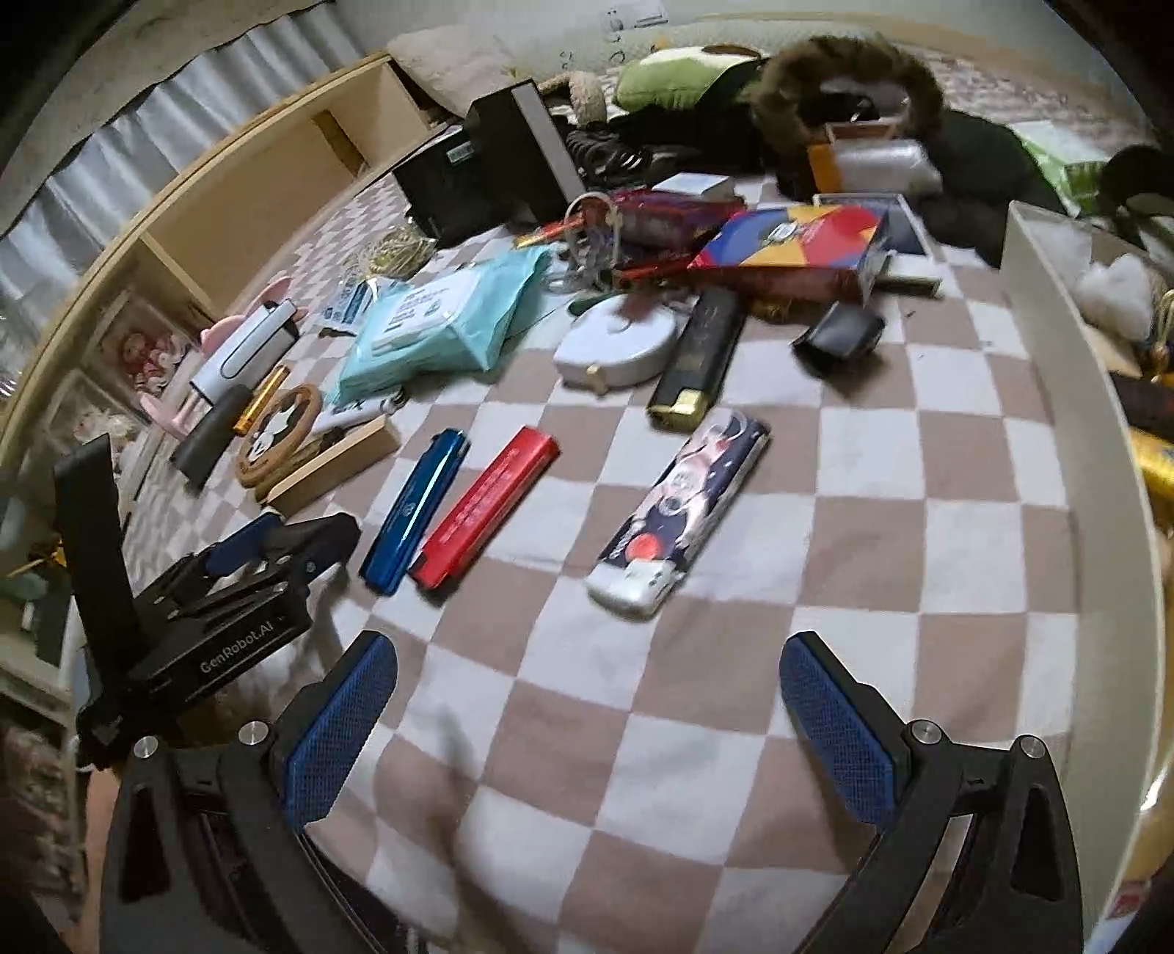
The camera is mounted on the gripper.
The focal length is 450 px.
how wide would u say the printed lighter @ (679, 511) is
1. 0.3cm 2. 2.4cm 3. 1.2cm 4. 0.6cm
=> 2.
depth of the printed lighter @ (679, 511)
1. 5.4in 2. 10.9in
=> 1.
